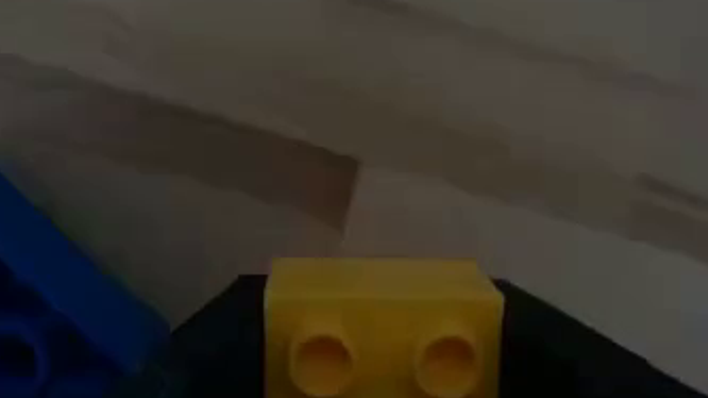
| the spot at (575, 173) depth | 13.1 cm. |
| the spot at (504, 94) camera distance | 12.7 cm. |
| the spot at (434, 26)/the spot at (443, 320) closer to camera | The spot at (443, 320). |
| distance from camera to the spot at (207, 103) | 12.5 cm. |
